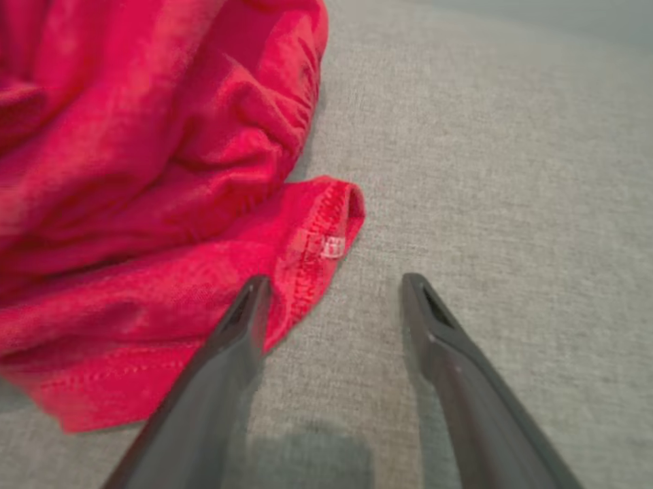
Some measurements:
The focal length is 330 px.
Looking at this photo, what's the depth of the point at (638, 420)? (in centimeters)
About 9.1 cm.

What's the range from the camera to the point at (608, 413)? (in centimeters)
About 9.2 cm.

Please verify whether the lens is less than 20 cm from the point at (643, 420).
Yes.

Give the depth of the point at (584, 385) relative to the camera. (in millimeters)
About 97 mm.

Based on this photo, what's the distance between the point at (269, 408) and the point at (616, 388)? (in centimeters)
About 10.8 cm.

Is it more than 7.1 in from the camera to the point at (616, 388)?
No.

